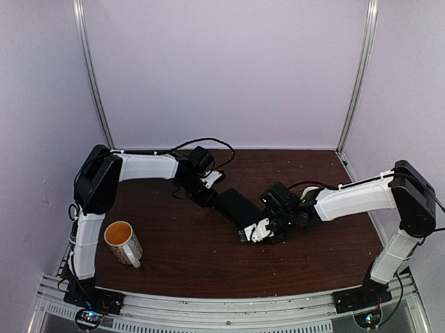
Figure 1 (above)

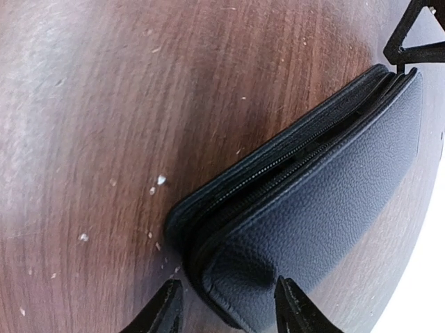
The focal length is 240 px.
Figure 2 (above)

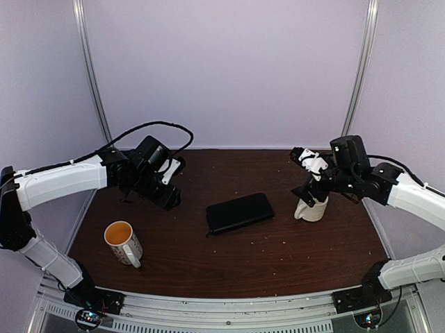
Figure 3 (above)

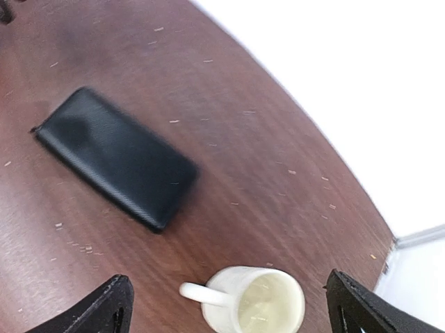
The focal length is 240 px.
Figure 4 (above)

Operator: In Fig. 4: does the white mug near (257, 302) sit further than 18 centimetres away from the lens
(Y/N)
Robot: Y.
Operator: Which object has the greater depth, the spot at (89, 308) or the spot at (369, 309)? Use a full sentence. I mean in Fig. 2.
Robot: Of the spot at (89, 308) and the spot at (369, 309), the one with the larger depth is the spot at (369, 309).
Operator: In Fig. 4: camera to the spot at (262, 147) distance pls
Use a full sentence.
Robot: Looking through the camera, the spot at (262, 147) is about 41.9 centimetres away.
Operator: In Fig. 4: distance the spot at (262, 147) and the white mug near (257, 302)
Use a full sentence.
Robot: The spot at (262, 147) and the white mug near (257, 302) sit about 25.8 centimetres from each other.
